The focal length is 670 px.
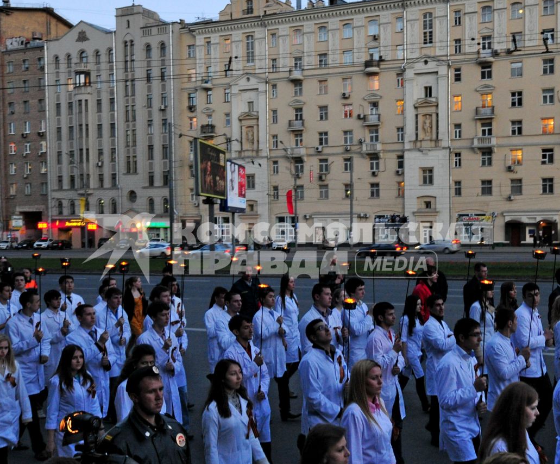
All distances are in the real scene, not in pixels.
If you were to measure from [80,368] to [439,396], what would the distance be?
10.9 ft

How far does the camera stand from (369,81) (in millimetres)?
61949

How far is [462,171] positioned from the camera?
193 feet

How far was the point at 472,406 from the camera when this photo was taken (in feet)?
17.9

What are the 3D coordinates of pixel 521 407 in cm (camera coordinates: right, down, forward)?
(141, 103, 387)

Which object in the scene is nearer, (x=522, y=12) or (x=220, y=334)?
(x=220, y=334)

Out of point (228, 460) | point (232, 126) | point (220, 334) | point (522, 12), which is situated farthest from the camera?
point (232, 126)

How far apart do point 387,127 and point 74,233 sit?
116 ft

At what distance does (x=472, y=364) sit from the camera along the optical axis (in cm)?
588

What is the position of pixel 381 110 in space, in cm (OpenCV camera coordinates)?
(931, -1117, 6178)

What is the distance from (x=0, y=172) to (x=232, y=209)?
5639 centimetres

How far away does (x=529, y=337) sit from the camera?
25.2 ft

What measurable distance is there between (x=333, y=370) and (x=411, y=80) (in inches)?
2251

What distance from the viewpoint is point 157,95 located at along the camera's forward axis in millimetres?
68857

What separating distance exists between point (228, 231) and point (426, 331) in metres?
58.3

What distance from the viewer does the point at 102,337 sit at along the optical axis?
7.71 metres

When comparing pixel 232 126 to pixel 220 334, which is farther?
pixel 232 126

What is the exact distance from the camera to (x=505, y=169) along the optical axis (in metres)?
57.6

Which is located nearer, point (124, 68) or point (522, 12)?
point (522, 12)

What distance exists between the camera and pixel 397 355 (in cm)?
691

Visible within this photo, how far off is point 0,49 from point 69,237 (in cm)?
2329

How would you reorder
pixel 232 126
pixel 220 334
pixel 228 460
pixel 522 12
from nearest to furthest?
1. pixel 228 460
2. pixel 220 334
3. pixel 522 12
4. pixel 232 126

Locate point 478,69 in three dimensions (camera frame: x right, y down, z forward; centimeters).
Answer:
(1723, -1413, 5833)
